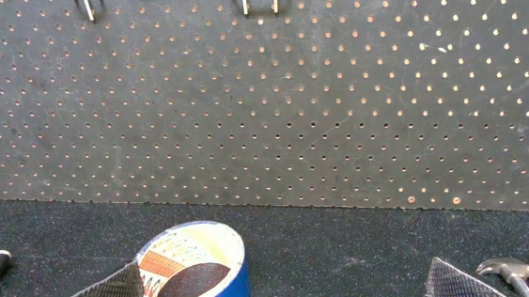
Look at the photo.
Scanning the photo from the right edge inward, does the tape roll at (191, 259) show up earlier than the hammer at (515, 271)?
No.
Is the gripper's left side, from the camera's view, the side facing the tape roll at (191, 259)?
Yes.
